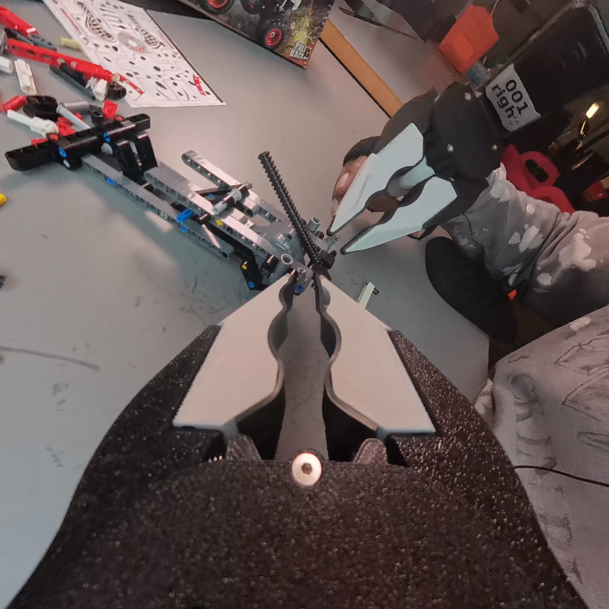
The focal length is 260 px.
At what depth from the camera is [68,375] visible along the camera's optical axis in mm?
127

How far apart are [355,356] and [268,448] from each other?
0.11 meters

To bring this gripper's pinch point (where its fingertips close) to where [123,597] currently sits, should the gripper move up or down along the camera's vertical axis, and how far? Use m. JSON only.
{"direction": "down", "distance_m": 0.057}

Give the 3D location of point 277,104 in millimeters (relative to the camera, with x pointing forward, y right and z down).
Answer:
(343, -37, -269)

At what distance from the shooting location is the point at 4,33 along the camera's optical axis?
0.581ft

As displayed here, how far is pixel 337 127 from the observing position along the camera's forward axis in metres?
0.41

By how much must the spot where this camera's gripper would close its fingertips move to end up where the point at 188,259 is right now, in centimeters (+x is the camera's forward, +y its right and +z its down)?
(3.2, -8.4, -1.8)

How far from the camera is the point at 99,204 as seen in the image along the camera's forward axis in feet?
0.56

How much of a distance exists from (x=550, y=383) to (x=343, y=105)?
0.51 m

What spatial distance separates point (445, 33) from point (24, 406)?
13.383ft

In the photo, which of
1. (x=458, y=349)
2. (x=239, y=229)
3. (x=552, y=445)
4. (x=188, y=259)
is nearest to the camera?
(x=239, y=229)

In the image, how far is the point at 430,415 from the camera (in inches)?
2.60

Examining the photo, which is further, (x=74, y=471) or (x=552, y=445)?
(x=552, y=445)

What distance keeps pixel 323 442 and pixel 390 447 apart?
5.17 inches

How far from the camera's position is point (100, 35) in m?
0.23

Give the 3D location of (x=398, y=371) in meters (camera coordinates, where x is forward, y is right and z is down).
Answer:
(0.079, 0.029, 0.021)

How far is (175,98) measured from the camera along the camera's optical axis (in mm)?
248

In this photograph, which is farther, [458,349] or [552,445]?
[458,349]

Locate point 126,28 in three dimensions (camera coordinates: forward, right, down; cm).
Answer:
(25.1, -17.5, -27.1)

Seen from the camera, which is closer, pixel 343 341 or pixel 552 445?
pixel 343 341

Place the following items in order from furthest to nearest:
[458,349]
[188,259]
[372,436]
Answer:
[458,349] > [188,259] > [372,436]

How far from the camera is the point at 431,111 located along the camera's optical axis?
7.53 inches

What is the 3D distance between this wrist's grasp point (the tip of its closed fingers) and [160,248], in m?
0.11

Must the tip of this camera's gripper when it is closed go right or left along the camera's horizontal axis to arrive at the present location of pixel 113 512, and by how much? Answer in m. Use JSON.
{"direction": "left", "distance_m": 0.036}

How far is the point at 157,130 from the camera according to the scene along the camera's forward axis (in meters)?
0.22

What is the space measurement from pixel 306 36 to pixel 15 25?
365 mm

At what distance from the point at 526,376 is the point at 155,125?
425 mm
